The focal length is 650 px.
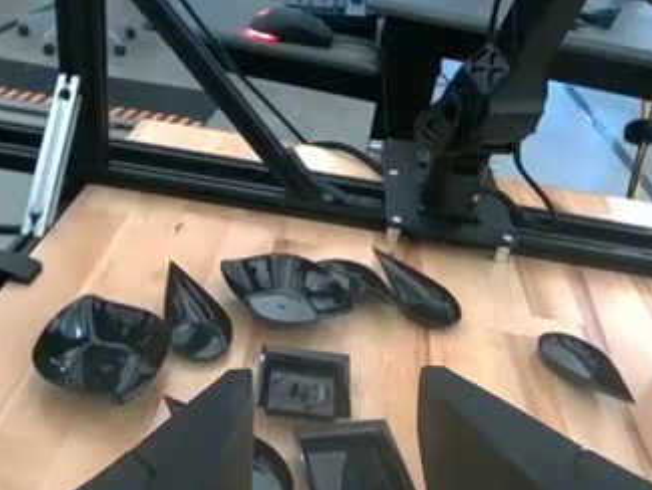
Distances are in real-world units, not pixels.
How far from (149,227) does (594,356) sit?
1.290 ft

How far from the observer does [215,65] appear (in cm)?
59.2

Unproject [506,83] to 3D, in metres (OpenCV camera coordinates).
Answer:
(0.149, -0.134, 0.561)

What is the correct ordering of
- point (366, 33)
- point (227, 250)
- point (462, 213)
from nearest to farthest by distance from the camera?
point (227, 250) → point (462, 213) → point (366, 33)

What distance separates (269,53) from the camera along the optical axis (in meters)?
0.931

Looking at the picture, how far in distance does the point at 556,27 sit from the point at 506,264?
0.217 m

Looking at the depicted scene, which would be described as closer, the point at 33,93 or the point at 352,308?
the point at 352,308

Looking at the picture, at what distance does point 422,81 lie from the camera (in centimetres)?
91.9

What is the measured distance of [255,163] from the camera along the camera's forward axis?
2.264ft

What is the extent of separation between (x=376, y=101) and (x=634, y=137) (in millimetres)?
553

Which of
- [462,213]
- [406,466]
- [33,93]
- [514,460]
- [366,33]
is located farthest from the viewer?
[33,93]

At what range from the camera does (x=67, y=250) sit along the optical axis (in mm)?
542

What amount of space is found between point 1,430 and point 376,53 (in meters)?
0.753

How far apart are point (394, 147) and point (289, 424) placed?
434 mm

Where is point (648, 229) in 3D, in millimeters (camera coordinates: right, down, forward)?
(340, -15, 713)

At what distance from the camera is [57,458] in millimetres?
363

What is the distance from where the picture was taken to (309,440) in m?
0.397

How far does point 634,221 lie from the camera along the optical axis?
0.739m

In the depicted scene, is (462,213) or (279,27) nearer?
(462,213)

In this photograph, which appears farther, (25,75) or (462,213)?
(25,75)

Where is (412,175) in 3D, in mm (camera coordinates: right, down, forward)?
(91, -73, 714)

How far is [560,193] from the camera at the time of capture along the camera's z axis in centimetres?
77.9

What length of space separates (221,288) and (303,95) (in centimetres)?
53.7
